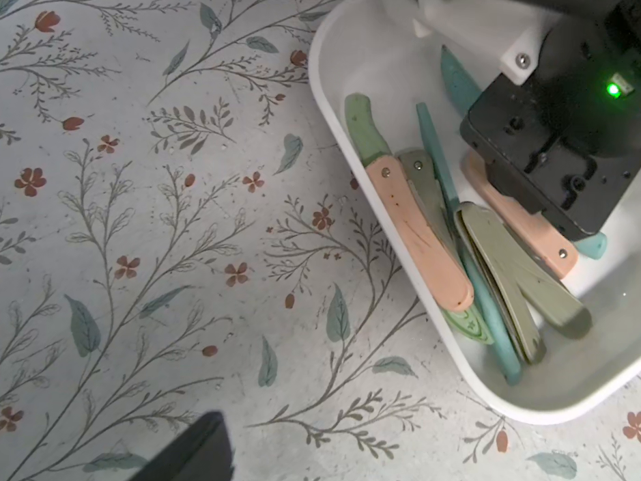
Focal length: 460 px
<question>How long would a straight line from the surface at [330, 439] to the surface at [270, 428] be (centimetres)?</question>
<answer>3.4 cm.</answer>
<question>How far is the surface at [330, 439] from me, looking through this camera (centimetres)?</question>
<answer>28.6 cm.</answer>
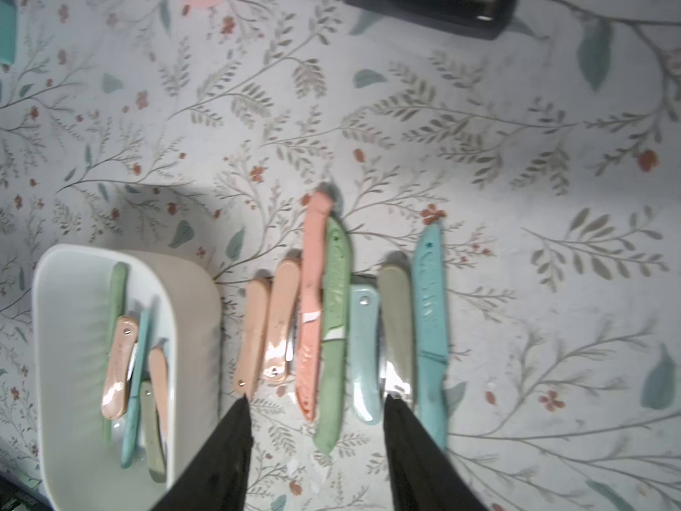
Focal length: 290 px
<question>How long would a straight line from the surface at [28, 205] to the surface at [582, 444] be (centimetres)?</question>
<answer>58.1 cm.</answer>
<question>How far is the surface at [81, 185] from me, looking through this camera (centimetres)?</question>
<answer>30.1 cm.</answer>
